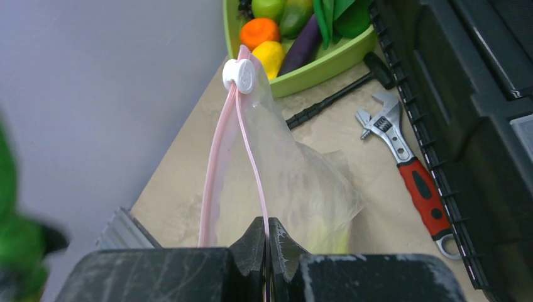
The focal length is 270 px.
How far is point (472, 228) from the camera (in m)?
0.239
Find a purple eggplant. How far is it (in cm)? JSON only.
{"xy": [302, 50], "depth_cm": 50.0}
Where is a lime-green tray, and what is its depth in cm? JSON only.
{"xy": [343, 55], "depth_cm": 43.7}
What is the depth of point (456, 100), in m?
0.219
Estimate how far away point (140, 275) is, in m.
0.031
